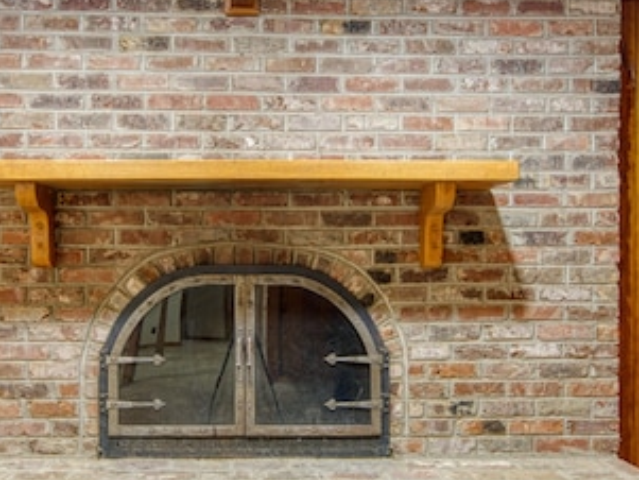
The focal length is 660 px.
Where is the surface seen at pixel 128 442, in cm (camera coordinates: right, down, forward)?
(-62, 66, 208)

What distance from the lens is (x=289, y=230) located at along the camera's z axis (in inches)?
86.7

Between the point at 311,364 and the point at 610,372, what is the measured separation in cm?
99

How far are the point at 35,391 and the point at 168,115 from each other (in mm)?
998

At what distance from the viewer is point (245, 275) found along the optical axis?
2.16 m

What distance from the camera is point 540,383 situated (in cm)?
226

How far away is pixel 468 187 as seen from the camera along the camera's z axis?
7.24 feet

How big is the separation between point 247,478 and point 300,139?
107 centimetres

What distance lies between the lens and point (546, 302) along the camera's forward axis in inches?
89.6

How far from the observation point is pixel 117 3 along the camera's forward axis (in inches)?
83.7

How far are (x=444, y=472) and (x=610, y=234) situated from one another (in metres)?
0.95

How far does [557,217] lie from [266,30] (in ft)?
3.74

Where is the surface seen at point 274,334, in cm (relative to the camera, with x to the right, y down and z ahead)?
(-15, 31, 217)

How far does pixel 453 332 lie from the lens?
2245 millimetres

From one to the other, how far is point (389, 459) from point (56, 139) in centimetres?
149

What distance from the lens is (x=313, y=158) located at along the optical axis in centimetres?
220

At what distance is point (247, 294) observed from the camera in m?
2.16

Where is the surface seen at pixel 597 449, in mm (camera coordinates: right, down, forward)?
(898, 687, 2269)
